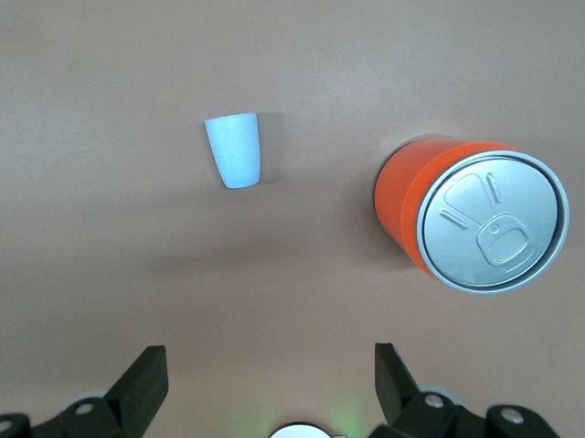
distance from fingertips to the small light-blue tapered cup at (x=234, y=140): 0.379 m
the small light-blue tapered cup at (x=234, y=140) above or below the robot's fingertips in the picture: above
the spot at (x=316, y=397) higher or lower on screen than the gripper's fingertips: lower
